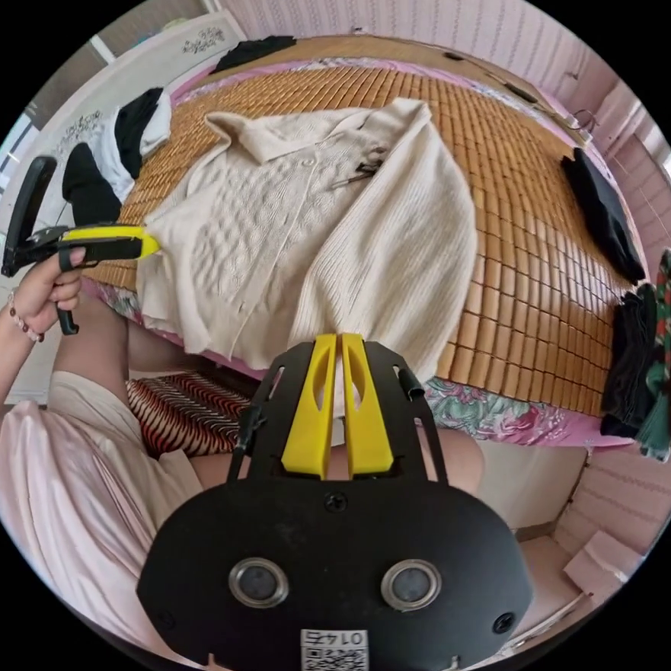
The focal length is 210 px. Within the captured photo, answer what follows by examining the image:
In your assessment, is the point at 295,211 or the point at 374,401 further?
the point at 295,211

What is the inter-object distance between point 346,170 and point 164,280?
306mm

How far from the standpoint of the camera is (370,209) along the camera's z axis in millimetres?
222

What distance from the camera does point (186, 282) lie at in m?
0.244

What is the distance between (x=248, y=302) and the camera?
0.229 meters

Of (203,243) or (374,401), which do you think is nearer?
(374,401)

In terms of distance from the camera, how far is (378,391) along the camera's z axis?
3.21 inches

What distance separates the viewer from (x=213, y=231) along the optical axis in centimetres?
25.1

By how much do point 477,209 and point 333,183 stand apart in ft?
0.670

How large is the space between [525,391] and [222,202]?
490 mm

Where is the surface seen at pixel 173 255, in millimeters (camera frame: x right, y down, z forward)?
(-239, -117, 249)

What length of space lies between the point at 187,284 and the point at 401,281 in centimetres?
27.0

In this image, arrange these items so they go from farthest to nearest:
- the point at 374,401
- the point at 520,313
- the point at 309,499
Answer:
1. the point at 520,313
2. the point at 374,401
3. the point at 309,499

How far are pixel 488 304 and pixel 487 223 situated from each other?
11.9cm

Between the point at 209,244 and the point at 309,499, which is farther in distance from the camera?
the point at 209,244

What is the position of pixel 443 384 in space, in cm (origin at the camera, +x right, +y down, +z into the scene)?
(11.9, 5.3, 21.4)

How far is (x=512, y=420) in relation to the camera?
205mm

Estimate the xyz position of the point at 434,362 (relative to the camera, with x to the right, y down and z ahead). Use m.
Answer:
(0.095, 0.026, 0.191)

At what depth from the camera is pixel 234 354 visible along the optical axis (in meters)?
0.240

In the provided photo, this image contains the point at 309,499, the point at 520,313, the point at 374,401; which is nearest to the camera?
the point at 309,499

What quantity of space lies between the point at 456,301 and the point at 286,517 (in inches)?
8.56

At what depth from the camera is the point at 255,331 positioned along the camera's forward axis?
0.755 feet

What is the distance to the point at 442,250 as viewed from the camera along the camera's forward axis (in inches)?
8.18
